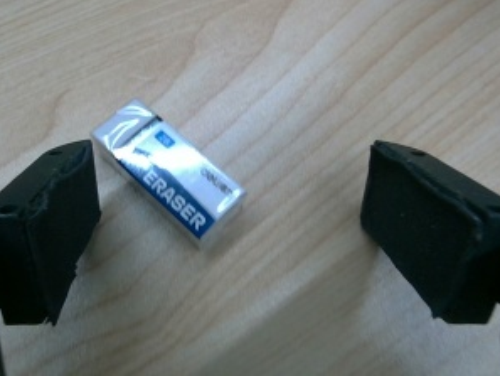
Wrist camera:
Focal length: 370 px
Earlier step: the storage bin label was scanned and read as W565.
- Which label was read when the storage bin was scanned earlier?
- The storage bin label was read as W565.
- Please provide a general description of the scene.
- A small eraser in a shiny clear wrapper rests on a surface with a light wood grain. Two dark gripper fingers are visible at the left and right edges of the view, and they are open. The eraser lies nearer to the left finger and is not being held.
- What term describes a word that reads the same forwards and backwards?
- A palindrome
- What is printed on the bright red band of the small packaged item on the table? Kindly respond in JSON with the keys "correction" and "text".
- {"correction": "The band is blue, not red.", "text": "ERASER"}
- I'm curious how wide the small wrapped eraser near (x=170, y=182) is. Reply in plain English.
- The small wrapped eraser near (x=170, y=182): about 0.7 inches.
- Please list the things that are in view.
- Eraser, two gripper fingers, wooden surface
